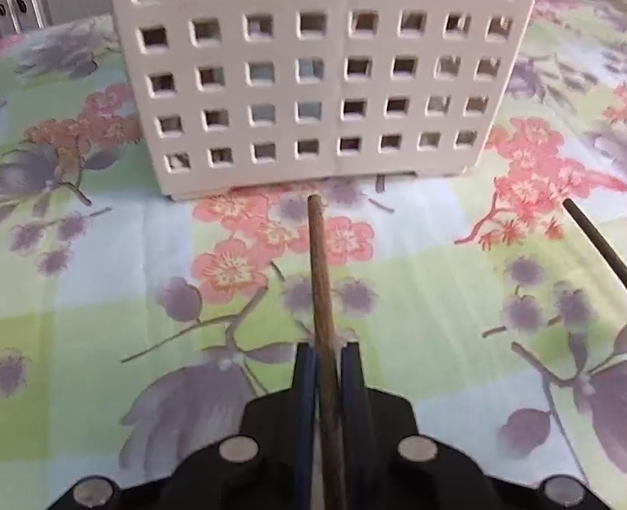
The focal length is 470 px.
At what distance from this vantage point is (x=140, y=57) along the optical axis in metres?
0.136

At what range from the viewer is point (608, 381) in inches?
5.84

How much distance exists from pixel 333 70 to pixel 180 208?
0.086 metres

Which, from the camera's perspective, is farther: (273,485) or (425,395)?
(425,395)

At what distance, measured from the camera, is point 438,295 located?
17.1 centimetres

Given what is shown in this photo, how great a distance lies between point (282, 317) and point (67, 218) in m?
0.108

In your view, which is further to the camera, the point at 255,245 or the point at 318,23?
the point at 255,245

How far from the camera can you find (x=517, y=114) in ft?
0.808

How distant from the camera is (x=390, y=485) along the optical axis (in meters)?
0.071

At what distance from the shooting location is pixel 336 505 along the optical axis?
10.8 cm

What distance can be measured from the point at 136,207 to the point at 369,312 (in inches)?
4.24

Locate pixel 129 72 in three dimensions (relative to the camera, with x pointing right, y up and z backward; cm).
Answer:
(-6.1, 6.0, -14.0)

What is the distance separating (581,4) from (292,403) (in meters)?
0.513

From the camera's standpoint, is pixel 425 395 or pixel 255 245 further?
pixel 255 245

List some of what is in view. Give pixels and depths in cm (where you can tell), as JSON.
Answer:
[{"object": "long brown wooden chopstick", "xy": [326, 351]}, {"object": "cream perforated plastic utensil caddy", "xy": [299, 21], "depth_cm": 13.7}]

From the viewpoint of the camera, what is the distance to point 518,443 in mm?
136

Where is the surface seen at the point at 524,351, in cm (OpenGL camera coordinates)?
(7.6, -3.5, -15.7)

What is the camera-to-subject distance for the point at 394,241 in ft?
0.608
